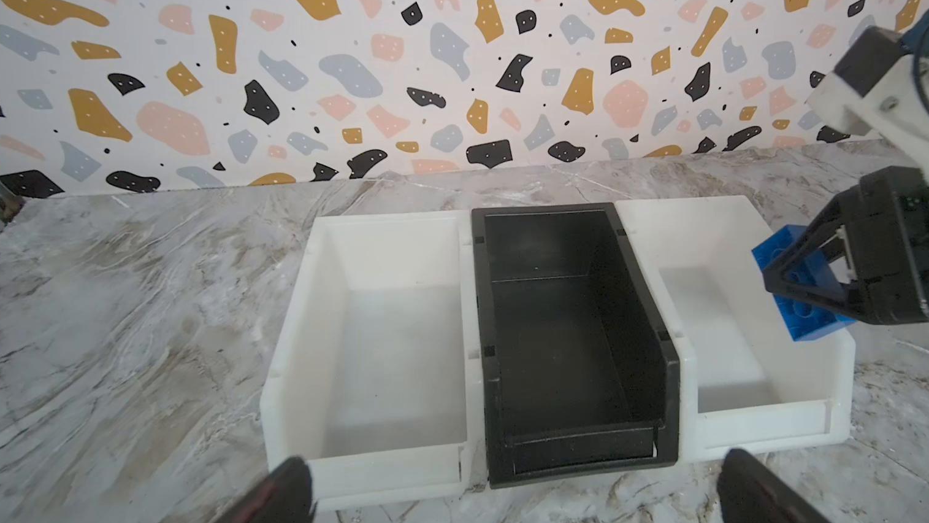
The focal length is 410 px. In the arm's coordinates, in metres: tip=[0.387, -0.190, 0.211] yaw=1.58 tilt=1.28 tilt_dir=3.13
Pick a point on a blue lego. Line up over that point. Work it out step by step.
Blue lego: at (813, 322)
Spot straight below the gripper: below the image
Gap right in the image ≈ 0.195 m
Gap up in the image ≈ 0.120 m
Image right, in the arm's axes = (cos(yaw), sin(yaw)) = (cos(1.58), sin(1.58)) = (-0.009, 1.000)
Image up, in the arm's axes = (-sin(yaw), cos(yaw)) = (-1.000, -0.009)
Move = gap right · image right + gap up · image up = 0.195 · (-0.009, 1.000) + 0.120 · (-1.000, -0.009) = (-0.122, 0.194) m
Goal = tip + move = (0.387, -0.190) + (-0.122, 0.194) = (0.265, 0.004) m
Distance to move = √((-0.122)² + 0.194²) = 0.229 m
Lined up already (within 0.02 m)? 0.229 ≥ 0.02, so no
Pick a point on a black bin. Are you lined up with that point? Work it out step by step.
Black bin: at (580, 363)
Spot straight below the gripper: below the image
Gap right in the image ≈ 0.066 m
Gap up in the image ≈ 0.145 m
Image right, in the arm's axes = (cos(yaw), sin(yaw)) = (cos(1.58), sin(1.58)) = (-0.009, 1.000)
Image up, in the arm's axes = (-sin(yaw), cos(yaw)) = (-1.000, -0.009)
Move = gap right · image right + gap up · image up = 0.066 · (-0.009, 1.000) + 0.145 · (-1.000, -0.009) = (-0.146, 0.065) m
Goal = tip + move = (0.387, -0.190) + (-0.146, 0.065) = (0.241, -0.125) m
Distance to move = √((-0.146)² + 0.065²) = 0.160 m
Lined up (within 0.02 m)? 0.160 ≥ 0.02, so no
